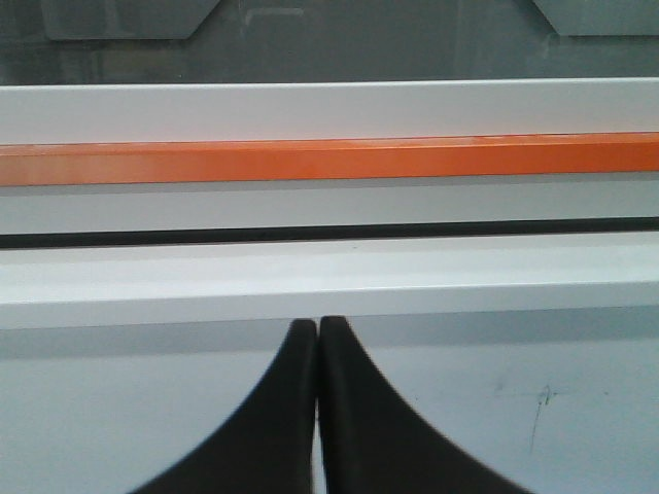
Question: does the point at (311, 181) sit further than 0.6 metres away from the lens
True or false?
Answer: False

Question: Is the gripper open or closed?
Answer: The gripper looks closed, with its two dark fingers together.

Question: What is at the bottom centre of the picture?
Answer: It is a pair of dark gripper fingers that taper towards the tip.

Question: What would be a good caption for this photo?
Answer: A dark gripper in front of a pale surface with an orange stripe running across it.

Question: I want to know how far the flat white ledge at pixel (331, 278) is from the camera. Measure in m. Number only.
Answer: 0.319

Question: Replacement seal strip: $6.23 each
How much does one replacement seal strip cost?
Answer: One replacement seal strip costs $6.23.

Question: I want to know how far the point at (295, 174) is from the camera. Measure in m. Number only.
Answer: 0.325

